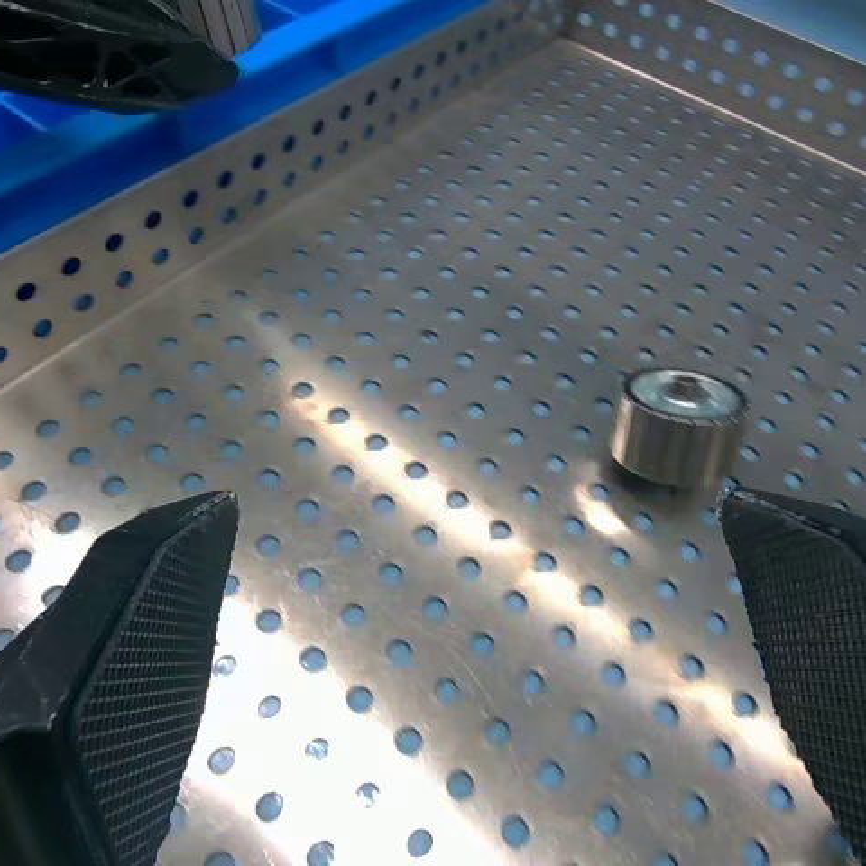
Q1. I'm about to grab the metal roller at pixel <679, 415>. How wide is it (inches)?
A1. 1.4in

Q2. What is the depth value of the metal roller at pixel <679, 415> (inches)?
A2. Estimated at 8.2in.

